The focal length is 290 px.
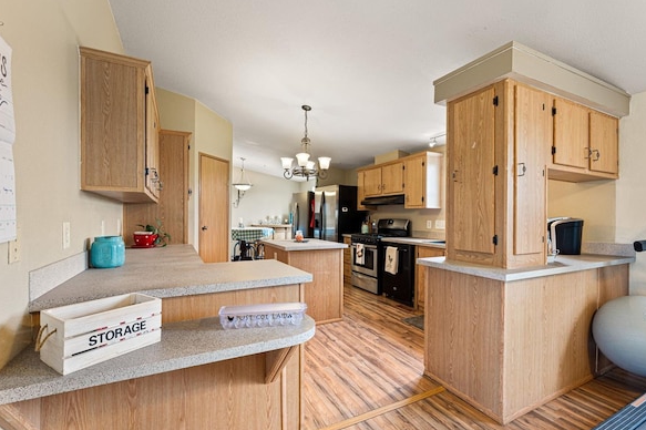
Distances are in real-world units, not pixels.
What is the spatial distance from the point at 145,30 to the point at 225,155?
248 cm

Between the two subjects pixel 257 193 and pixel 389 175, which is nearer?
pixel 389 175

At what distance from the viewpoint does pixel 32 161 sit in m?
1.04

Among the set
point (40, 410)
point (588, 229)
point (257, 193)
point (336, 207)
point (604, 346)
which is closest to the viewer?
point (40, 410)

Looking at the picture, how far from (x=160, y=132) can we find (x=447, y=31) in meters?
3.15

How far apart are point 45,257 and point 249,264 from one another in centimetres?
91

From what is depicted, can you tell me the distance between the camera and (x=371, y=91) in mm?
3128

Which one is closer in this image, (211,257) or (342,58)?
(342,58)

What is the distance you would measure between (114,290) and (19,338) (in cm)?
28

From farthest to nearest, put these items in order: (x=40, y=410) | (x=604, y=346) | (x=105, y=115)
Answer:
(x=604, y=346) > (x=105, y=115) > (x=40, y=410)

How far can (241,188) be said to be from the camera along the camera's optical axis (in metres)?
8.78

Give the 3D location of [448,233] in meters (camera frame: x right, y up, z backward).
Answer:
(1.00, -0.15, -2.32)

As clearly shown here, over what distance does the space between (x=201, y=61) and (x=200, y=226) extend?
236 centimetres

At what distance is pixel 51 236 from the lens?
121 cm

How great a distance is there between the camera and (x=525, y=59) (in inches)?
72.5

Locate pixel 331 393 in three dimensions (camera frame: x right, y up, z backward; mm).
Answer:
(64, -1286, -2089)

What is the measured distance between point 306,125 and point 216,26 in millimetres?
2064

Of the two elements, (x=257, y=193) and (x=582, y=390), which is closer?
(x=582, y=390)

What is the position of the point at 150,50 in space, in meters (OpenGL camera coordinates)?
(-1.77, 1.69, -2.96)

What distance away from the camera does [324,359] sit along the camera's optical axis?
2.59 metres

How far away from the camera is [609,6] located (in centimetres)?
170

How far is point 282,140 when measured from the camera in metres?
5.60

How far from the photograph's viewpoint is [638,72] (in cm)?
225
